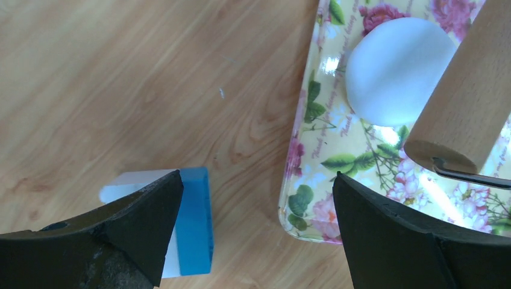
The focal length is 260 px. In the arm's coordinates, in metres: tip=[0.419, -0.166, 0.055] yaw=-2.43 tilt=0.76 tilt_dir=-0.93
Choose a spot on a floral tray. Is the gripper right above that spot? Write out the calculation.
Floral tray: pixel (337, 144)
Spot straight below the gripper: (254, 163)
Offset right in the image: about 0.062 m
Offset up in the image: about 0.015 m
Image right, in the arm's axes = (cos(yaw), sin(yaw)) = (cos(-2.43), sin(-2.43)) = (-0.757, -0.653)
Image up, in the arm's axes = (-sin(yaw), cos(yaw)) = (0.653, -0.757)
Move = offset right * image right + offset up * image up = 0.062 * (-0.757, -0.653) + 0.015 * (0.653, -0.757) = (-0.037, -0.052) m
Goal = tip + move = (0.419, -0.166) + (-0.037, -0.052) = (0.382, -0.218) m
Length of the move = sqrt((-0.037)^2 + (-0.052)^2) = 0.064 m
Lined up (within 0.02 m)? 0.064 >= 0.02, so no
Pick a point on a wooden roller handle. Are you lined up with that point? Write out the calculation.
Wooden roller handle: pixel (455, 132)
Spot straight below the gripper: (254, 163)
Offset right in the image: about 0.076 m
Offset up in the image: about 0.030 m
Image right, in the arm's axes = (cos(yaw), sin(yaw)) = (cos(-2.43), sin(-2.43)) = (-0.757, -0.653)
Image up, in the arm's axes = (-sin(yaw), cos(yaw)) = (0.653, -0.757)
Move = offset right * image right + offset up * image up = 0.076 * (-0.757, -0.653) + 0.030 * (0.653, -0.757) = (-0.038, -0.072) m
Goal = tip + move = (0.419, -0.166) + (-0.038, -0.072) = (0.381, -0.238) m
Length of the move = sqrt((-0.038)^2 + (-0.072)^2) = 0.081 m
Lined up (within 0.02 m)? 0.081 >= 0.02, so no
